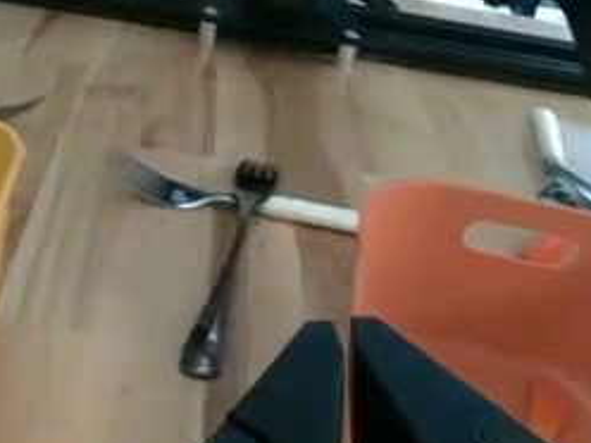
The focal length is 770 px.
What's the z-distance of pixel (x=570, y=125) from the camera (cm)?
59.5 cm
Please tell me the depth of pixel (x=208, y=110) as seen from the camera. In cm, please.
49.3 cm
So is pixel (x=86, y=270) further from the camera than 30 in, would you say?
No
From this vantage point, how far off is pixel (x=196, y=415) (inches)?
11.5 in
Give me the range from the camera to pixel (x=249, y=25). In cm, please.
58.5 cm
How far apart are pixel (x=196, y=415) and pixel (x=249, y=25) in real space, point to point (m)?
0.368 m
